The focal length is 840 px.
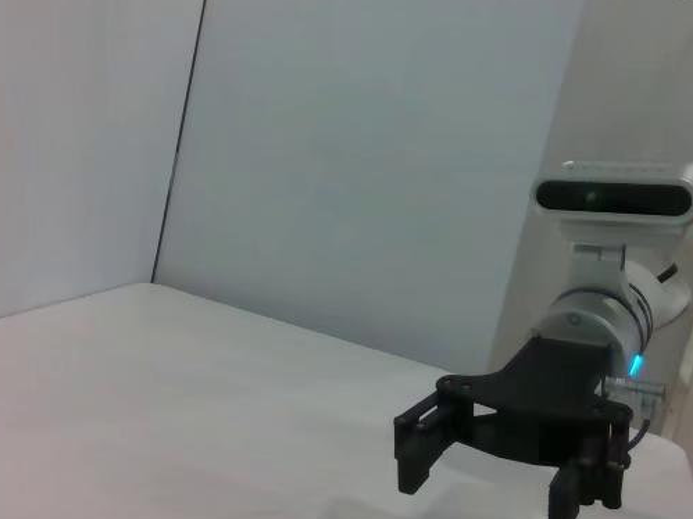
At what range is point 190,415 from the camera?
2.030 feet

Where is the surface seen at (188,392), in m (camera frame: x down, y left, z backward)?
(0.103, 0.123, -0.663)

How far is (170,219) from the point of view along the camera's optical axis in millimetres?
944

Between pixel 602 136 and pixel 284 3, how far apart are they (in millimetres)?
1193

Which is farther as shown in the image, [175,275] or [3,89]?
[175,275]

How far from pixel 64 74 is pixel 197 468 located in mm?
358

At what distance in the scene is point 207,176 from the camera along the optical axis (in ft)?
3.058

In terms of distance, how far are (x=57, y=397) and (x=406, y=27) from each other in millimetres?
513

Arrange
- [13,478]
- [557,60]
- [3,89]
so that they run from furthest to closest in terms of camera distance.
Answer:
[557,60], [3,89], [13,478]

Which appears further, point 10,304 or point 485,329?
point 485,329

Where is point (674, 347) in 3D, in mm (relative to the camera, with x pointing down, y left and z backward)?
(204, -757, -1970)

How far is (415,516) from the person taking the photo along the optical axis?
544 millimetres

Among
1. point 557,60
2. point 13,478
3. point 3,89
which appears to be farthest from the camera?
point 557,60

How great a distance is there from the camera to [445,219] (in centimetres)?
89.9

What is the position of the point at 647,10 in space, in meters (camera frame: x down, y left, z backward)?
(-0.551, -0.664, -1.867)

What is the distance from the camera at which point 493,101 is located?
87.8cm

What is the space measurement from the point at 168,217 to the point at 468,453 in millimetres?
451

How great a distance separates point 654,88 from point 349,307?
1.259 m

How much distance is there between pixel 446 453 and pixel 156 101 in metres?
0.461

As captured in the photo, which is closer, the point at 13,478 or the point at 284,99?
the point at 13,478

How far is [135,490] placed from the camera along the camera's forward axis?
0.498 m

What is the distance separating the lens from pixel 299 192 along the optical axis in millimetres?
917

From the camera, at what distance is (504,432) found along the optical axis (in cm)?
43.9
